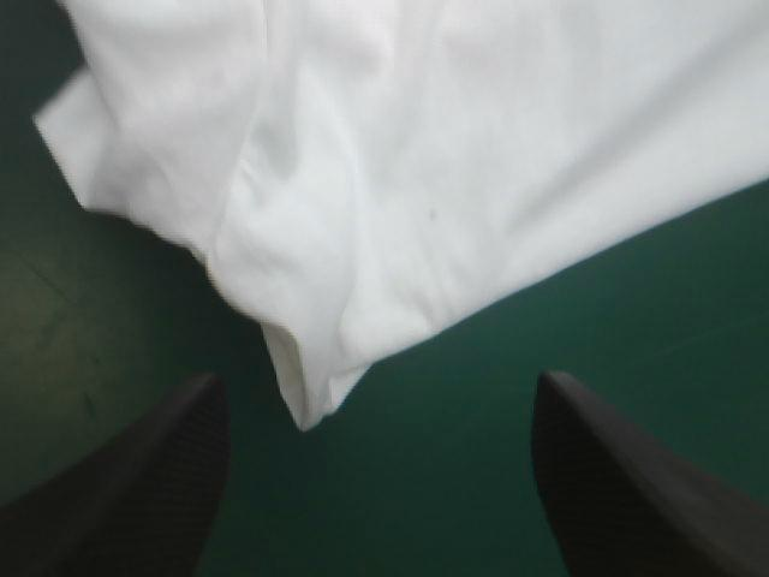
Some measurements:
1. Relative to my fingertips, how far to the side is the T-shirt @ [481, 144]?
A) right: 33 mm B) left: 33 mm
A)
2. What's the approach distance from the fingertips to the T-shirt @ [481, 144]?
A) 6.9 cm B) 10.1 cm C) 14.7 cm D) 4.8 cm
B)
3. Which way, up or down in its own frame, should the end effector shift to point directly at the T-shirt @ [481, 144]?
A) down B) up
B)
